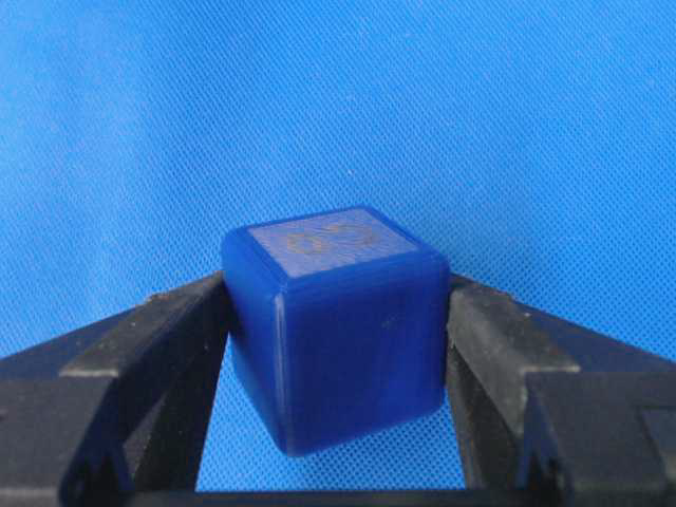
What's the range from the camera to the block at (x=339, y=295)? Around 4.8 in.
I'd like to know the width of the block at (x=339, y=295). Around 1.8 in.
